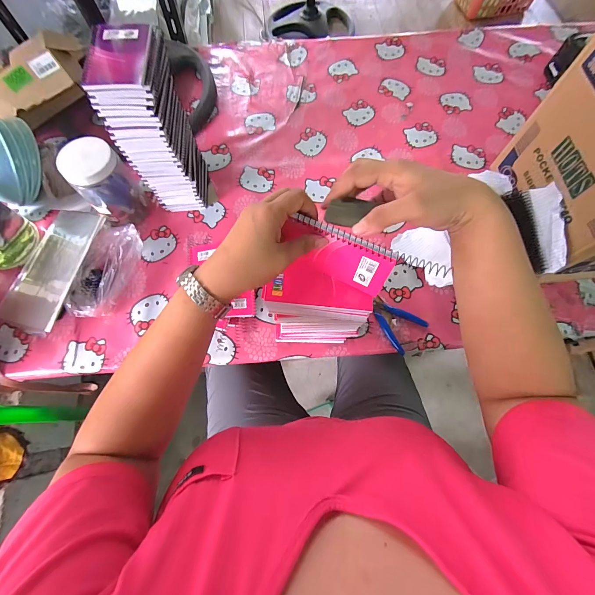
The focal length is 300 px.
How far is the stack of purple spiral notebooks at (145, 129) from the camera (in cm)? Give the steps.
Edges: (111, 25), (172, 212)
Physical span ≈ 37.5 cm
Apparent span = √((172 − 111)² + (212 − 25)²) = 197 px
Depth = focal length × physical span / apparent span = 300 × 37.5 / 197 = 57.1 cm
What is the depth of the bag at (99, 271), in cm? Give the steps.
Edges: (131, 224), (84, 317)
Physical span ≈ 21.0 cm
Apparent span = √((131 − 84)² + (317 − 224)²) = 104 px
Depth = focal length × physical span / apparent span = 300 × 21.0 / 104 = 60.6 cm
